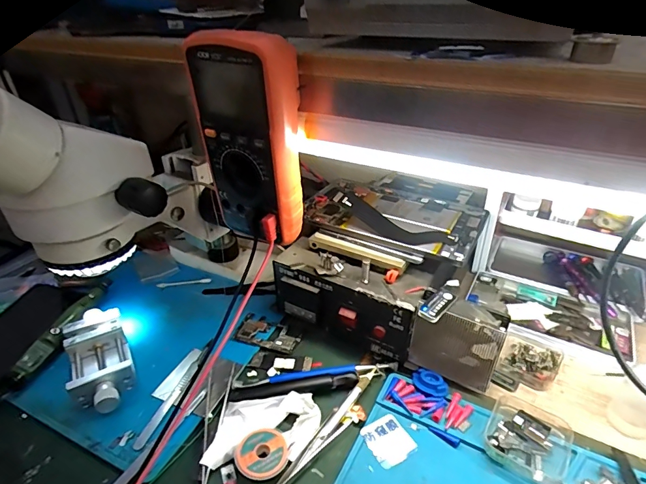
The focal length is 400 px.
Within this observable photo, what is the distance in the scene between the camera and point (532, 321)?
471 millimetres

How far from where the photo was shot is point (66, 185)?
31.7 cm

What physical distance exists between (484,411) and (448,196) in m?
0.264

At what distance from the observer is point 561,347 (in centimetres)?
43.3

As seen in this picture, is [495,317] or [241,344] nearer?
[495,317]

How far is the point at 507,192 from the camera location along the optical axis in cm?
49.3

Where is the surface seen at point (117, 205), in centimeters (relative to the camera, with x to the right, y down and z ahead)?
(-18.6, -3.3, 35.9)

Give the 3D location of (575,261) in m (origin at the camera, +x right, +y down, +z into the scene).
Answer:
(0.350, 0.027, 0.554)

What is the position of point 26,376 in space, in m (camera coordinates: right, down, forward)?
(-0.301, 0.137, 0.404)

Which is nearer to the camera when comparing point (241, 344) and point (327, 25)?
point (327, 25)

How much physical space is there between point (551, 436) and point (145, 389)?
383 millimetres

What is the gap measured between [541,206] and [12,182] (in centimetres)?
55.8

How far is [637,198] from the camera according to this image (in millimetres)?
452

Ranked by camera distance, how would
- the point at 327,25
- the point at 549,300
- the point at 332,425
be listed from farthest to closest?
the point at 549,300 → the point at 332,425 → the point at 327,25

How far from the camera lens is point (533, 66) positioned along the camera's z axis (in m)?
0.243

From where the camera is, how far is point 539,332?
1.490 ft

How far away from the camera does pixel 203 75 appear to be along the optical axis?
314mm

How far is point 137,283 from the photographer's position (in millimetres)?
539

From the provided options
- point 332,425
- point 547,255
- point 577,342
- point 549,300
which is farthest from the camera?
point 547,255

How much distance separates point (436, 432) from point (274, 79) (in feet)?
1.067

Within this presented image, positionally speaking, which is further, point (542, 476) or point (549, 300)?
point (549, 300)

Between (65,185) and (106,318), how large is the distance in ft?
0.624

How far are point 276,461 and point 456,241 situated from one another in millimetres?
275
